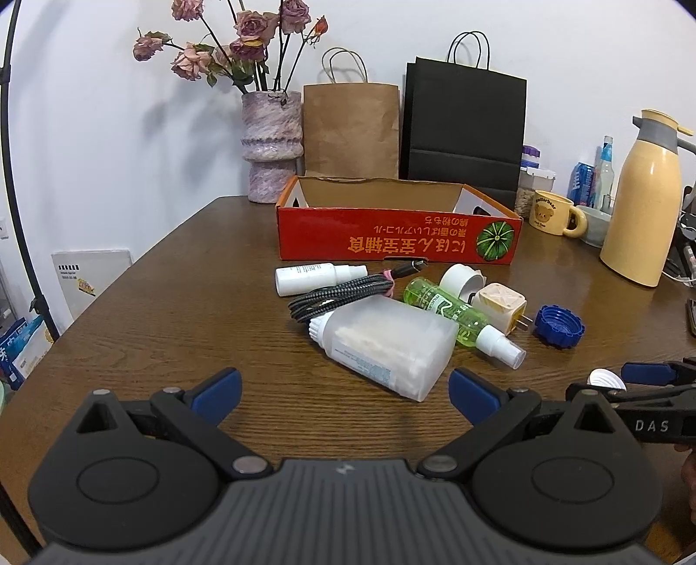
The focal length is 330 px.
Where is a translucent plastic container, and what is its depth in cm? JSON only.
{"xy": [399, 346], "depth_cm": 21.1}
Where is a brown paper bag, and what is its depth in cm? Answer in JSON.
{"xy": [351, 120], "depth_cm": 62.2}
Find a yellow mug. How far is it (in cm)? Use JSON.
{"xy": [552, 211], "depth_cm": 57.0}
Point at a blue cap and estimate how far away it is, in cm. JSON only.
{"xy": [559, 326], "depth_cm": 27.4}
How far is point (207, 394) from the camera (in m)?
0.105
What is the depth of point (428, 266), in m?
0.412
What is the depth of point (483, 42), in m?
0.558
